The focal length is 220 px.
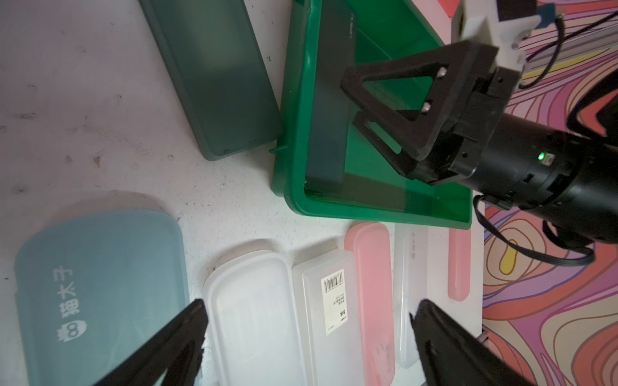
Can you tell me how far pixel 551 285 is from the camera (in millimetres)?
538

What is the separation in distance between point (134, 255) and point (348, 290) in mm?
197

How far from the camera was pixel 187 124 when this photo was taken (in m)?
0.166

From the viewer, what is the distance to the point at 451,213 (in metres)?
0.387

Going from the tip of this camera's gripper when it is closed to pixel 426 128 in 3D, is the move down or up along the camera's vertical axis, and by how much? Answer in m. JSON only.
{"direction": "up", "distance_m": 0.087}

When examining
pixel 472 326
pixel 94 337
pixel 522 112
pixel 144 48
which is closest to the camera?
pixel 94 337

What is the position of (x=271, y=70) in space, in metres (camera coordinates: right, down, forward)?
(-0.037, -0.109, 0.211)

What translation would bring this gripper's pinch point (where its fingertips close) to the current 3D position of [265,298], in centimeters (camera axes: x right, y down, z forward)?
(-3.9, 3.9, 9.5)

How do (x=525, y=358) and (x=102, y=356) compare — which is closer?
(x=102, y=356)

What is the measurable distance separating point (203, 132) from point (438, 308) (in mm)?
163

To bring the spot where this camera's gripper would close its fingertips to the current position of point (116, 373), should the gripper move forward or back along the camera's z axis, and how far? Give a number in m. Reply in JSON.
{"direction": "back", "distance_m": 0.036}

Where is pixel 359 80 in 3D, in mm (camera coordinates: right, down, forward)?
(38, -77, 163)

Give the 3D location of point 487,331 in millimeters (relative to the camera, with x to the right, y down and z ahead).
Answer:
(517, 387, 625)

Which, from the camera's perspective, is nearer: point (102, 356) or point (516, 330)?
point (102, 356)

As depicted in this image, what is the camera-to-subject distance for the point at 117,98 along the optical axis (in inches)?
5.59

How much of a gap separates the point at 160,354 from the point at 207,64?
0.162m

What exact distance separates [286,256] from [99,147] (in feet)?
0.538

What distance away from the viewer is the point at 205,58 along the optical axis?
0.155 metres

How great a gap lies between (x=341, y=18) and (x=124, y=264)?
27.6 centimetres

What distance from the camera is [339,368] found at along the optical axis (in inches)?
9.07

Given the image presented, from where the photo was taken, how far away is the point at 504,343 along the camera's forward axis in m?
0.595

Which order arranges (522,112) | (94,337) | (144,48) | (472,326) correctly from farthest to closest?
1. (522,112)
2. (472,326)
3. (144,48)
4. (94,337)

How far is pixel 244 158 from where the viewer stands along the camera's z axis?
193 millimetres

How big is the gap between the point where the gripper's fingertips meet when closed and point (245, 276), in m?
0.102

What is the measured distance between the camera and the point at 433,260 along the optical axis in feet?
1.378

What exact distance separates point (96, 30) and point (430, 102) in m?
0.219

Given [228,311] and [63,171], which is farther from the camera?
[228,311]
